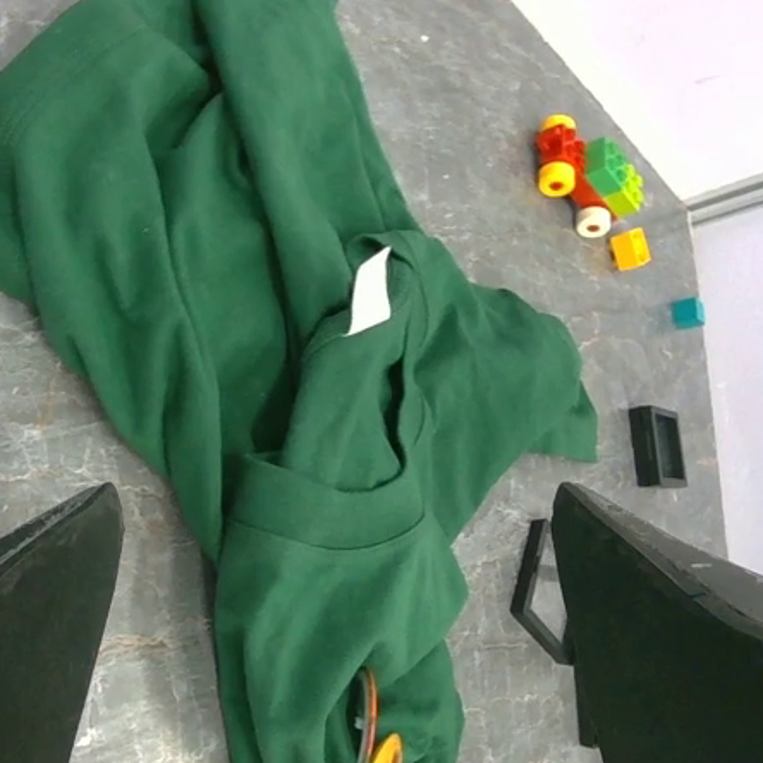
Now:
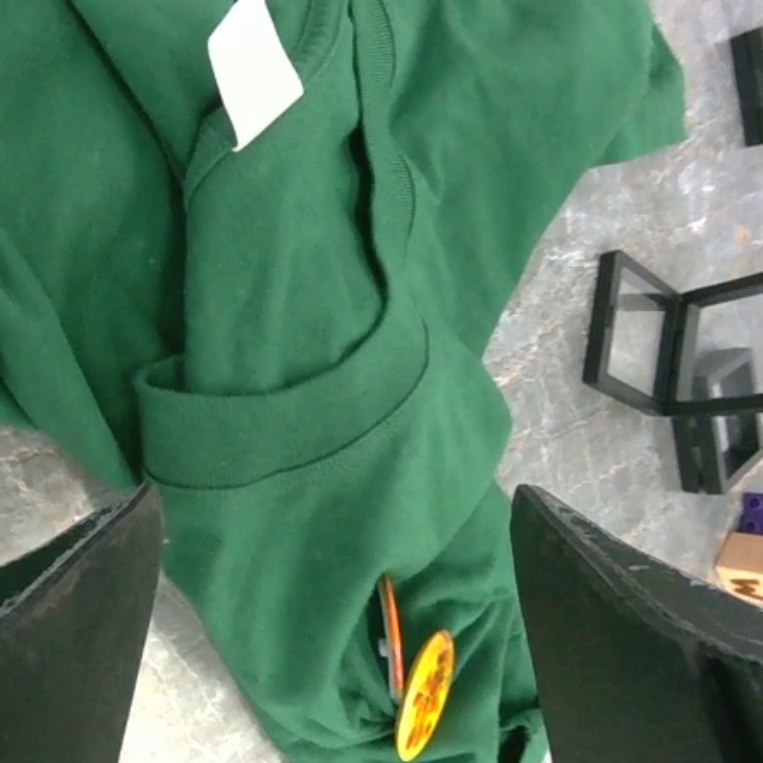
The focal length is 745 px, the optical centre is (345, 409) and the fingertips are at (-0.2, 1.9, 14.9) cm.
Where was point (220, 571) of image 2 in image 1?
[270, 600]
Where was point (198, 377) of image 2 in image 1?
[290, 461]
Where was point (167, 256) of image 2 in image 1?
[271, 395]
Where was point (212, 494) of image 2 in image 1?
[282, 540]
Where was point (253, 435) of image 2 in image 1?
[314, 511]
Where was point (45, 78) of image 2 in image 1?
[242, 270]
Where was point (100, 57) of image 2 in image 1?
[272, 270]
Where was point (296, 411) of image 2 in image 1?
[342, 508]
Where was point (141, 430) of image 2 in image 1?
[237, 491]
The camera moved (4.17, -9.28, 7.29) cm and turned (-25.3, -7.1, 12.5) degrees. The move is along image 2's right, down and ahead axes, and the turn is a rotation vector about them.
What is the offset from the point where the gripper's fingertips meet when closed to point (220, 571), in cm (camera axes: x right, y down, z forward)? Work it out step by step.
Match in image 1: (270, 600)
Lens distortion: small
With the camera's turn undone = (270, 600) rotated by (25.3, 7.1, -12.5) degrees = (370, 269)
Parallax in y = 269 − 571 = -302 px
Pixels from centre = 269 − 409 = -140 px
Depth = (focal length × move down − pixels from centre × move ahead) / parallax = (745 × (-9.28) − (-140) × 7.29) / (-302) = (-6913.6 − (-1020.6)) / (-302) = -5893 / (-302) = 19.5 cm
Right of the camera = (x − centre x) × depth / focal length = (220 − 345) × 19.5 / 745 = -3.3 cm
Down from the camera = (y − centre y) × depth / focal length = (571 − 409) × 19.5 / 745 = 4.2 cm
Offset = (right, down, depth) − fingertips = (-3.3, 4.2, 19.5) − (-0.2, 1.9, 14.9) = (-3.1, 2.3, 4.6) cm
Between the fingers? no
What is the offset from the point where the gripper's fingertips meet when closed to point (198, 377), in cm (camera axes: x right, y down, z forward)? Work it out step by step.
Match in image 1: (290, 461)
Lens distortion: small
With the camera's turn undone = (290, 461) rotated by (25.3, 7.1, -12.5) degrees = (358, 122)
Parallax in y = 122 − 377 = -255 px
Pixels from centre = 122 − 409 = -287 px
Depth = (focal length × move down − pixels from centre × move ahead) / parallax = (745 × (-9.28) − (-287) × 7.29) / (-255) = (-6913.6 − (-2092.23)) / (-255) = -4821.37 / (-255) = 18.9 cm
Right of the camera = (x − centre x) × depth / focal length = (198 − 345) × 18.9 / 745 = -3.7 cm
Down from the camera = (y − centre y) × depth / focal length = (377 − 409) × 18.9 / 745 = -0.8 cm
Offset = (right, down, depth) − fingertips = (-3.7, -0.8, 18.9) − (-0.2, 1.9, 14.9) = (-3.5, -2.7, 4.0) cm
Between the fingers? no
